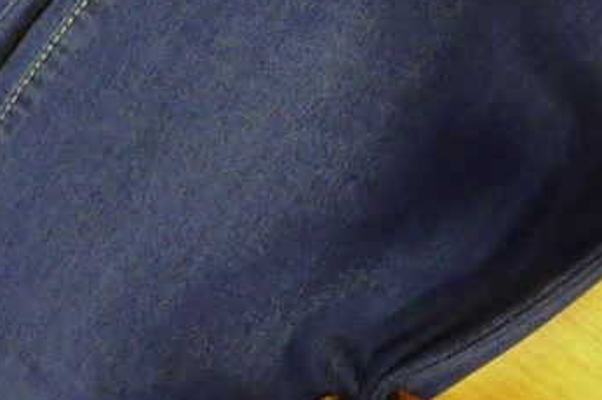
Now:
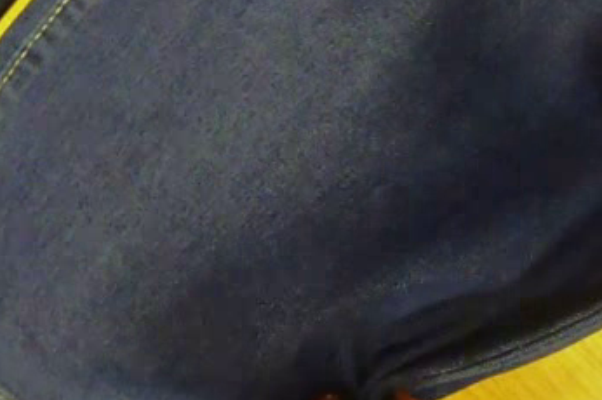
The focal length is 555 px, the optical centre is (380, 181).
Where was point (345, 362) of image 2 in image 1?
[340, 361]
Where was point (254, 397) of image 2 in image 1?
[252, 398]
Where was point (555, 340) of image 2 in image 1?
[542, 313]
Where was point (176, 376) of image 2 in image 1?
[178, 393]
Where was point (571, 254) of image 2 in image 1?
[542, 229]
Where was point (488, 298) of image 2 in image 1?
[469, 280]
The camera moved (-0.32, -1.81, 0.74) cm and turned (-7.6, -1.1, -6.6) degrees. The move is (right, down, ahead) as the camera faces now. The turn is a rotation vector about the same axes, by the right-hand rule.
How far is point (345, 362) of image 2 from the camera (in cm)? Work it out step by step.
In image 1: (340, 361)
Lens distortion: too large to triangulate
Depth by eye ≈ 12.3 cm
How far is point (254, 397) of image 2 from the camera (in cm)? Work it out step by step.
In image 1: (252, 398)
Lens distortion: too large to triangulate
Depth by eye ≈ 12.5 cm
